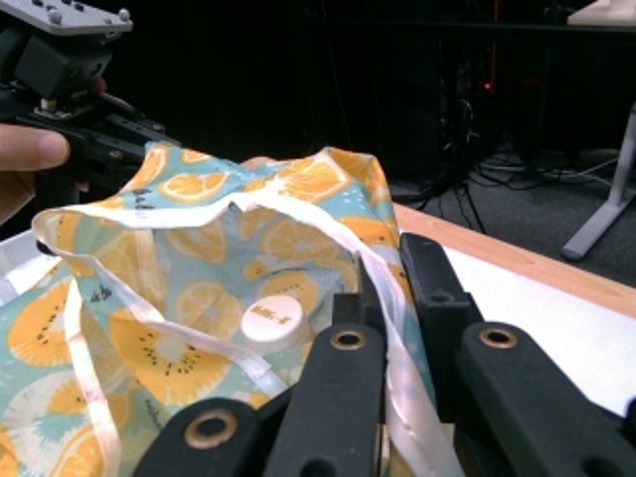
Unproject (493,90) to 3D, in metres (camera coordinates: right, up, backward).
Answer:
(0.802, 0.675, -1.894)

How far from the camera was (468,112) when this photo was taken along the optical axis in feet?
6.020

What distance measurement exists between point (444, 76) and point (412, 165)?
36.5 centimetres

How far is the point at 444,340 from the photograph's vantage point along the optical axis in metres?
0.074

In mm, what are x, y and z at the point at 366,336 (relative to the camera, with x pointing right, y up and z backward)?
(8, -16, -68)

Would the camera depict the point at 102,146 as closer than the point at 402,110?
Yes

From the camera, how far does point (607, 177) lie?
1688 millimetres

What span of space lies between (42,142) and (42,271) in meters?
0.405

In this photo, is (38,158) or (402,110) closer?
(38,158)

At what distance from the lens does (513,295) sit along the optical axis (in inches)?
15.97

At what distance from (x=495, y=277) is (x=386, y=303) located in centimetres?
39.1

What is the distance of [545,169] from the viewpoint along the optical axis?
1.806 metres

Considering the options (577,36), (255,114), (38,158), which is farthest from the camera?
(255,114)

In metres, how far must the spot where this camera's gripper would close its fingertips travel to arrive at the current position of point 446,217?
1.625

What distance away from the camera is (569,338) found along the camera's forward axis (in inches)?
13.91

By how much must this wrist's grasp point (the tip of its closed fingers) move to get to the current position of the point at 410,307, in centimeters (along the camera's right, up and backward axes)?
(-0.2, -0.7, 3.0)

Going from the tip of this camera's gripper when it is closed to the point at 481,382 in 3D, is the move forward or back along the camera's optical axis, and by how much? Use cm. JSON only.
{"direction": "back", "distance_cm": 5.1}

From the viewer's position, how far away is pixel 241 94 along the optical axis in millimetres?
1416

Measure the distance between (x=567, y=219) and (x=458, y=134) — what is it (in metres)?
0.567

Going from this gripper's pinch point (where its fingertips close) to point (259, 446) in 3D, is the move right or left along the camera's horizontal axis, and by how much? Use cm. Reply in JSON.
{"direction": "left", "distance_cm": 2.7}

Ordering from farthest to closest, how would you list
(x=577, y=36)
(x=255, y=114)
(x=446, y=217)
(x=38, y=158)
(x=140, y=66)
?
1. (x=446, y=217)
2. (x=255, y=114)
3. (x=140, y=66)
4. (x=577, y=36)
5. (x=38, y=158)

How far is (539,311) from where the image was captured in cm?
38.3

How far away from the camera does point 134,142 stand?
274 millimetres

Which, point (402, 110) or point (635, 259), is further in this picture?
point (402, 110)

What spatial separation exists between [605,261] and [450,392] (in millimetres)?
1555

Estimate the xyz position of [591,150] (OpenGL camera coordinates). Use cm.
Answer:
(123.1, 39.9, -182.9)

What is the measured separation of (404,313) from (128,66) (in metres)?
1.275
